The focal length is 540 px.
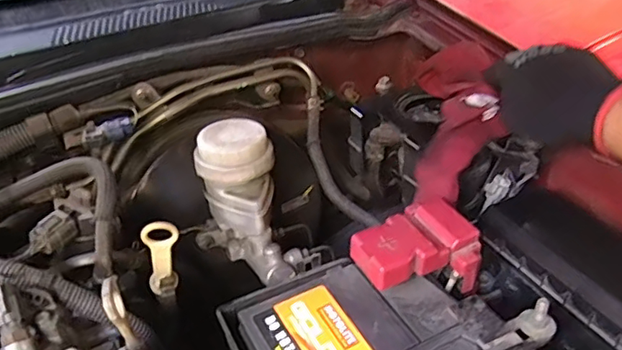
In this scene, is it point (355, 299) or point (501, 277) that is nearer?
point (355, 299)

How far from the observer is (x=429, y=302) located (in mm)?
430

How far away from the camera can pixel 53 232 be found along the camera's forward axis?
451mm

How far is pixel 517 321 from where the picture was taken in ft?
1.305

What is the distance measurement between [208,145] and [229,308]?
0.586 ft

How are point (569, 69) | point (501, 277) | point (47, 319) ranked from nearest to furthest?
point (47, 319), point (569, 69), point (501, 277)

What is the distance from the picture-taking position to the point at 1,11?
1.993 ft

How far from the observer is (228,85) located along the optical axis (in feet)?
2.011

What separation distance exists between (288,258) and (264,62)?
0.232 m

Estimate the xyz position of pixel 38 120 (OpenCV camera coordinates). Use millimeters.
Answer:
(-268, -53, 532)

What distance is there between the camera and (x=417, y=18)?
70.2 centimetres

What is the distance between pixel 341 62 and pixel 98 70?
12.68 inches

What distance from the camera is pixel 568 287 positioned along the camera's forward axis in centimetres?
45.1

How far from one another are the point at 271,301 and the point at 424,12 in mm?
446

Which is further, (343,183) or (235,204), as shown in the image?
(343,183)

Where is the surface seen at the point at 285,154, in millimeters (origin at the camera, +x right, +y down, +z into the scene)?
(-34, -27, 709)

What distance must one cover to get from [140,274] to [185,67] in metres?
0.233

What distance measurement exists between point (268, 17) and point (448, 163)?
0.321 metres

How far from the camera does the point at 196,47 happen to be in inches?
23.65

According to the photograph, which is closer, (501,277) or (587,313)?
(587,313)

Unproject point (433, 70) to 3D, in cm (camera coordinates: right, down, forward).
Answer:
(12.4, -10.6, 54.8)

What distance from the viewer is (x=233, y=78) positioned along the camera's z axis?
2.064 feet

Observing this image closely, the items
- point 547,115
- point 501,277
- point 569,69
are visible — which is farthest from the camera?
point 547,115
